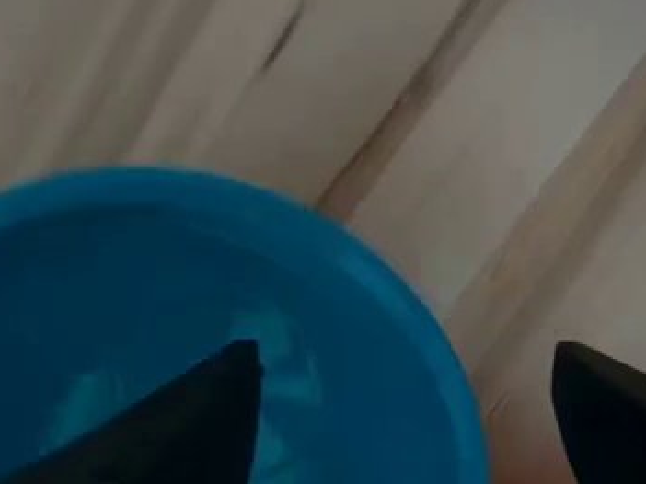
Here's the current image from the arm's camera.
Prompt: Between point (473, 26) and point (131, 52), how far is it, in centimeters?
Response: 10.7

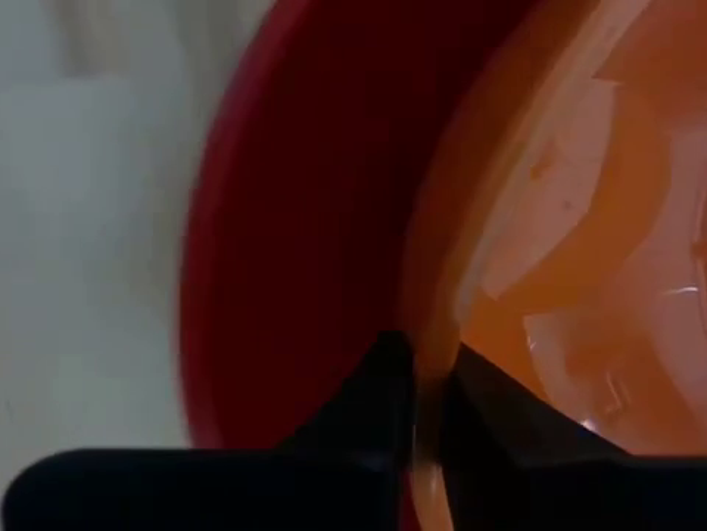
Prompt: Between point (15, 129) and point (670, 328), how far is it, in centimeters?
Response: 23.8

